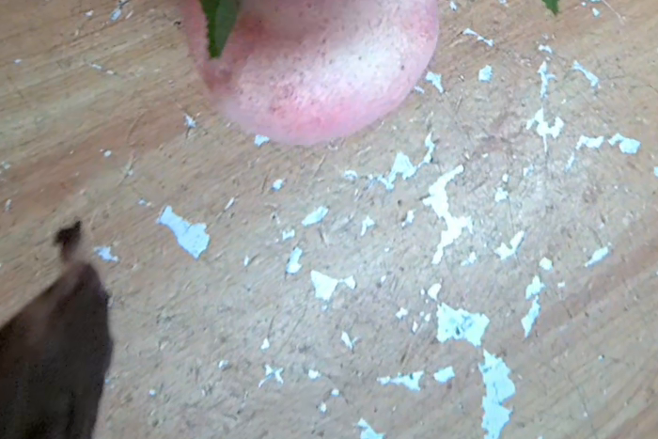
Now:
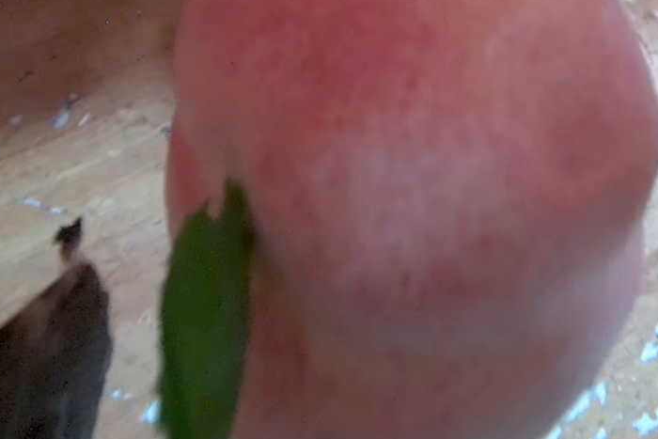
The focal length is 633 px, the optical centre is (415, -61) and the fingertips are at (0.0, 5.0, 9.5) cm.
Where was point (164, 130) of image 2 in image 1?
[176, 20]
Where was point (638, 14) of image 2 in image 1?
out of view
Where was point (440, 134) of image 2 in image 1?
out of view
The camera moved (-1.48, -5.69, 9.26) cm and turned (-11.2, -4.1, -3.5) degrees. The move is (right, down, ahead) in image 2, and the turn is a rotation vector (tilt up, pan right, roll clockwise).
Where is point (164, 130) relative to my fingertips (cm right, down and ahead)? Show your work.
Same point in image 1: (176, 20)
Lens distortion: small
Corrected for the turn = (176, 20) rotated by (11.2, 4.1, 3.5) degrees = (227, -118)
Disparity in y = -118 - 130 = -248 px
Pixels from centre = -118 - (-61) = -57 px
Depth = (focal length · move down - pixels from centre · move ahead) / disparity = (633 · (-5.69) - (-57) · 9.26) / (-248) = (-3601.77 - (-527.82)) / (-248) = -3073.95 / (-248) = 12.4 cm
Right of the camera ≈ -4.9 cm
Down from the camera ≈ 3.5 cm
Offset = (right, down, depth) - fingertips = (-4.9, 3.5, 12.4) - (0.0, 5.0, 9.5) = (-4.9, -1.5, 2.9) cm
Is that point where the fingertips would close? no
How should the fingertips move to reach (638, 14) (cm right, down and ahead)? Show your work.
Same point in image 1: out of view, so can't triangulate
Depth ≈ 15.4 cm
Right of the camera = (x - centre x) · depth / focal length = (638 - 415) · 15.4 / 633 = 5.4 cm
Down from the camera = (y - centre y) · depth / focal length = (14 - (-61)) · 15.4 / 633 = 1.8 cm
Offset = (right, down, depth) - fingertips = (5.4, 1.8, 15.4) - (0.0, 5.0, 9.5) = (5.4, -3.2, 5.9) cm
Is that point where the fingertips would close? no
